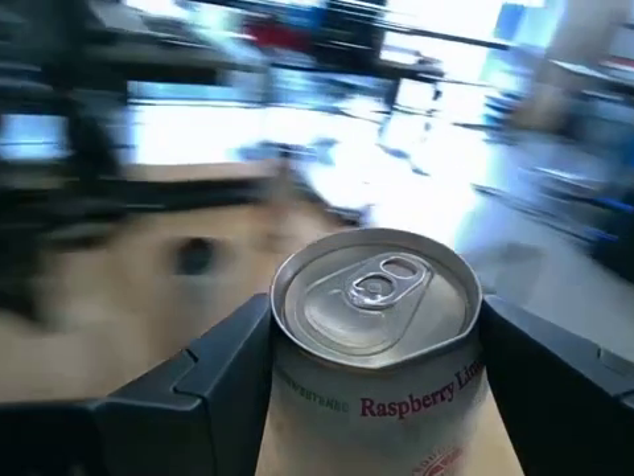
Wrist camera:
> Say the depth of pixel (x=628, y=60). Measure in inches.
134.6 inches
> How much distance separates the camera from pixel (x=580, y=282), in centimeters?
247.9 centimeters
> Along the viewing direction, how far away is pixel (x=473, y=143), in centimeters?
436.8 centimeters
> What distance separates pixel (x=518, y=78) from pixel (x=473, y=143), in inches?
28.8 inches
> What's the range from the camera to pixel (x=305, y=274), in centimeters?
11.5 centimeters
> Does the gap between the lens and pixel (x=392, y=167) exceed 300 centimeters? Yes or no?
Yes
